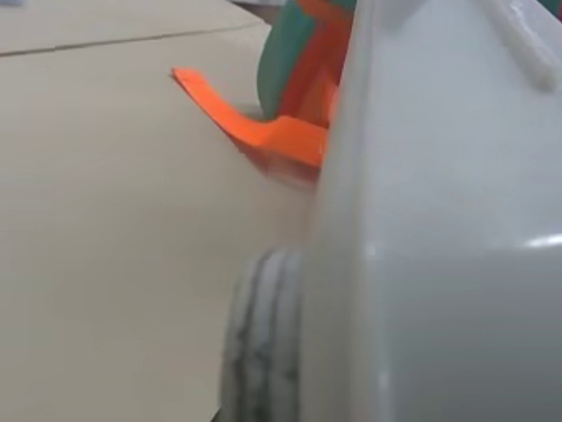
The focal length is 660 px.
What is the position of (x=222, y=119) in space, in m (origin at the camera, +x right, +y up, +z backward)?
(-0.034, 0.055, -0.405)

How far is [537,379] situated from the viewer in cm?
4.9

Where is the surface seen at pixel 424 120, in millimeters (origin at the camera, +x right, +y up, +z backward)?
(16, 10, -72)

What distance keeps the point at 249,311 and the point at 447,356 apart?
0.02 metres

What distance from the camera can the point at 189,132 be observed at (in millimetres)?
376

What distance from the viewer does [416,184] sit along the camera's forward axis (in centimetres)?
6.1

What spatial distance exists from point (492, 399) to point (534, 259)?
0.01m

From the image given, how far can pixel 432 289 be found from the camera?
0.05 m

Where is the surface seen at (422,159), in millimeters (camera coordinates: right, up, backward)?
(14, 5, -65)

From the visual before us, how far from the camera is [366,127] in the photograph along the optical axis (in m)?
0.07

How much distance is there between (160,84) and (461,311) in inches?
14.78

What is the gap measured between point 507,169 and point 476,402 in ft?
0.08

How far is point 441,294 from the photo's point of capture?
5.2 cm

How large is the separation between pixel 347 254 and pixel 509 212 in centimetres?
1.5

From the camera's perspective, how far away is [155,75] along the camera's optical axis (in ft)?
1.36

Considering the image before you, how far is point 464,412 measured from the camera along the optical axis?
0.05 metres

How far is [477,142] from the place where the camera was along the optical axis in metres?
0.07
